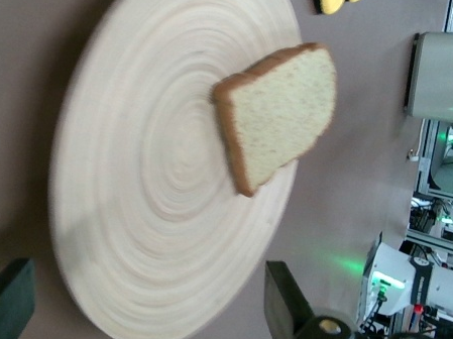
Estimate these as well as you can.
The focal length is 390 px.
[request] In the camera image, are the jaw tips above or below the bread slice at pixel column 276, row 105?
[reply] below
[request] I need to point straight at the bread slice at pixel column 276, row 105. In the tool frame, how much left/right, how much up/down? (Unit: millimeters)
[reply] right 103 millimeters / up 59 millimeters
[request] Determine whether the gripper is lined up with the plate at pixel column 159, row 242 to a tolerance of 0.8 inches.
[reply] no
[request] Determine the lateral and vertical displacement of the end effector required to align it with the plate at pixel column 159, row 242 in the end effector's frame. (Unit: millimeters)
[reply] left 2 millimeters / down 44 millimeters
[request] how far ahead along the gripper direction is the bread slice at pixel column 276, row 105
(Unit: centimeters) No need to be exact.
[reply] approximately 20 centimeters
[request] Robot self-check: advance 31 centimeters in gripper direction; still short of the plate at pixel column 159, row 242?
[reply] no
